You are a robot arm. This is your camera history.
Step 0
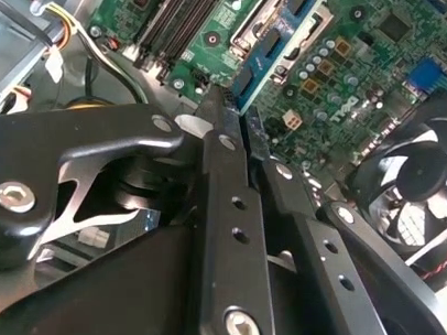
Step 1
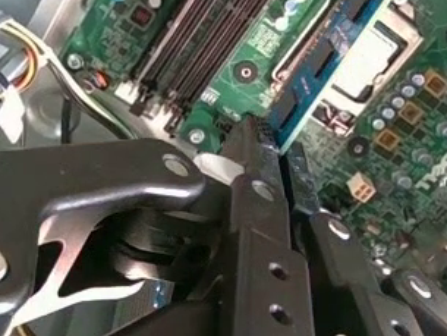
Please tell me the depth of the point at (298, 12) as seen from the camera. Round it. 28cm
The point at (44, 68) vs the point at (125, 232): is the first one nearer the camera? nope
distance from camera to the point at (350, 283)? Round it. 10cm
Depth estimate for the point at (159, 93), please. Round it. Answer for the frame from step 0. 35cm
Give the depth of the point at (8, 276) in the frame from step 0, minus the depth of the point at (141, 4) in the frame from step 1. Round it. -20cm
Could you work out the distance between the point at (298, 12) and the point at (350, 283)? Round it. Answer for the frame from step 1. 20cm
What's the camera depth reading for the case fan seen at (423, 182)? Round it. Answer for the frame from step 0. 27cm
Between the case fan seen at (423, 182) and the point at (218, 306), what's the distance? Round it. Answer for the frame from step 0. 24cm
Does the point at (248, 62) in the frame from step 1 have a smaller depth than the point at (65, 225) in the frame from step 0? nope
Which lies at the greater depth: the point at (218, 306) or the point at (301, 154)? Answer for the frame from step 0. the point at (301, 154)
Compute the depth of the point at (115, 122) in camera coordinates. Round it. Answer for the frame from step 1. 30cm
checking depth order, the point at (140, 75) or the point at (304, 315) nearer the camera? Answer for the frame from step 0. the point at (304, 315)
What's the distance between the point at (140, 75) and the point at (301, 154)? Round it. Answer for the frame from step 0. 15cm
